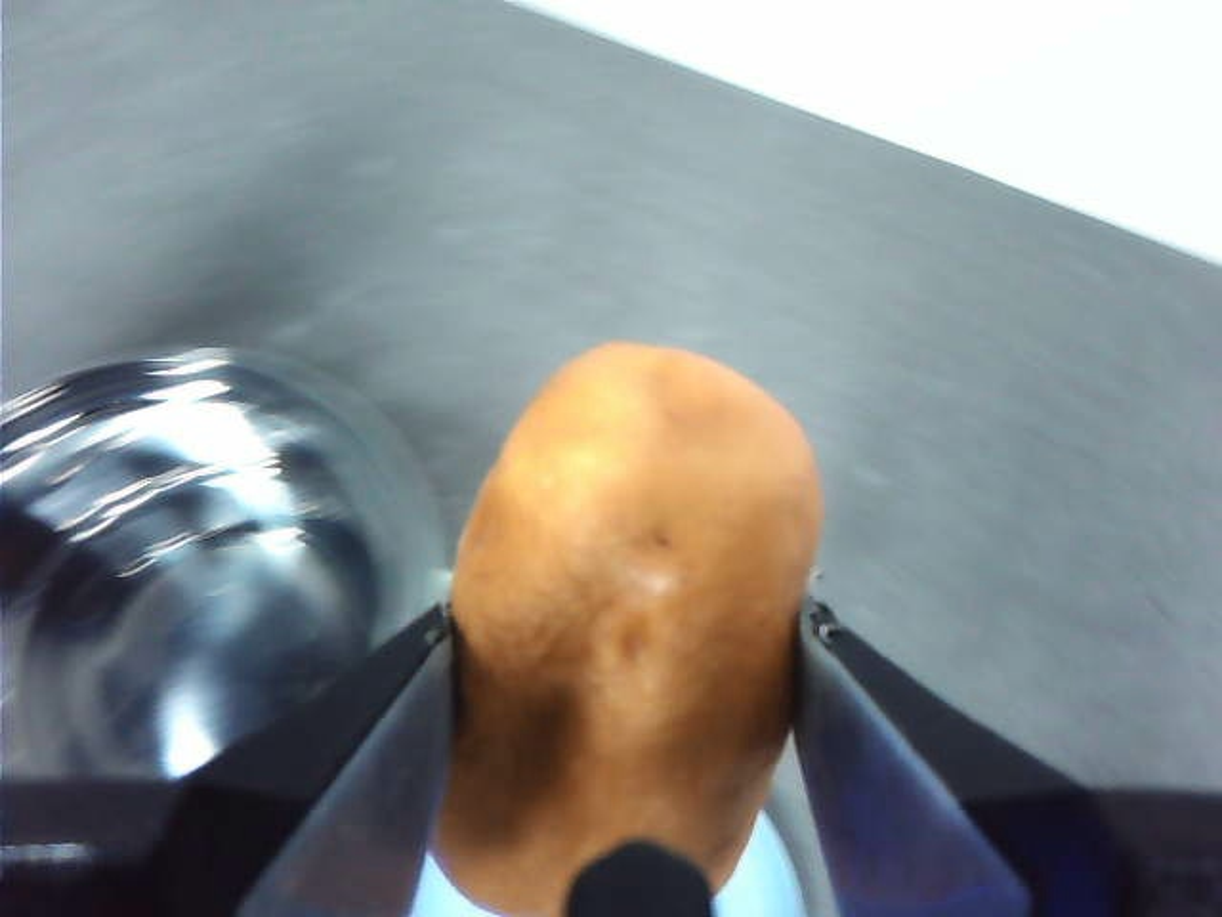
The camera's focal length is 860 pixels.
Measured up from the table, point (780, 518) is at 0.391 m.
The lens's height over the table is 0.493 m.
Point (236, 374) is 0.143 m above the table.
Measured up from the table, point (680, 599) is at 0.393 m.
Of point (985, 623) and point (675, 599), point (985, 623) is lower.
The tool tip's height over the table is 0.361 m.
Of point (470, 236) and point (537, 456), point (470, 236) is lower.
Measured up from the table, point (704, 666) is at 0.388 m.
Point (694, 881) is 0.414 m above the table.
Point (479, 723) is 0.373 m above the table.
